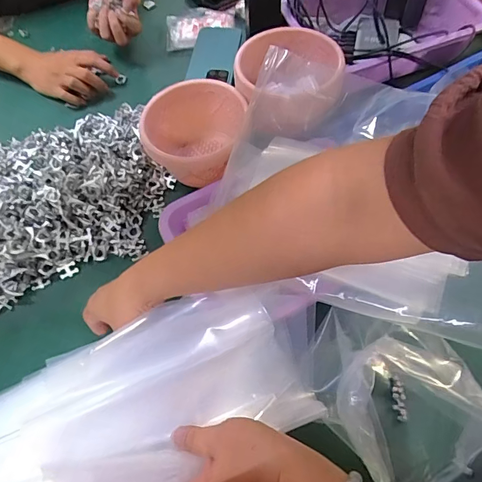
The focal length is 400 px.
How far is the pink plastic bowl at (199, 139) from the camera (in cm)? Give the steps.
Edges: (138, 126), (243, 126)
True size: about 15.3 cm
Size in pixels = 243 - 138 = 105 px
Distance = focal length * true size / size in pixels = 400 * 15.3 / 105 = 58.3 cm
